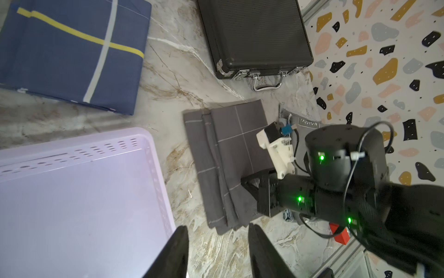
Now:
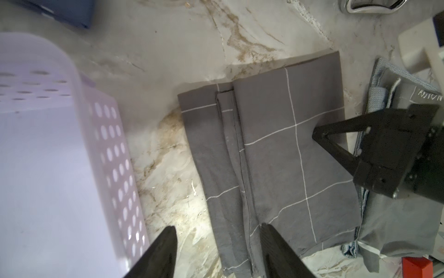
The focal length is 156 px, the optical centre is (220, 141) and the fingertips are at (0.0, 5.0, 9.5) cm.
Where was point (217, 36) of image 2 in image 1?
[193, 109]
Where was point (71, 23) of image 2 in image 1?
[122, 113]
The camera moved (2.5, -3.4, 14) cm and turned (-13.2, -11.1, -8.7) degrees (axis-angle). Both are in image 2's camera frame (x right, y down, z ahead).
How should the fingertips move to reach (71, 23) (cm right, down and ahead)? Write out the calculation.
Match in image 1: (122, 113)
Lens distortion: small
With the camera's turn undone = (122, 113) rotated by (13.2, 11.1, 8.7) degrees = (162, 66)
Disparity in x = 162 - 71 = 91 px
Pixels from centre = 162 - 220 = -58 px
Depth = (focal length * move right - pixels from centre * move ahead) / disparity = (156 * 2.5 - (-58) * 14) / 91 = (390 - (-812)) / 91 = 1202 / 91 = 13.2 cm
Right of the camera: about -12.7 cm
Down from the camera: about -9.4 cm
Offset = (right, down, depth) - fingertips = (-12.7, -9.4, 13.2) - (0.0, 5.0, 9.5) = (-12.7, -14.4, 3.7) cm
Between the fingers? no
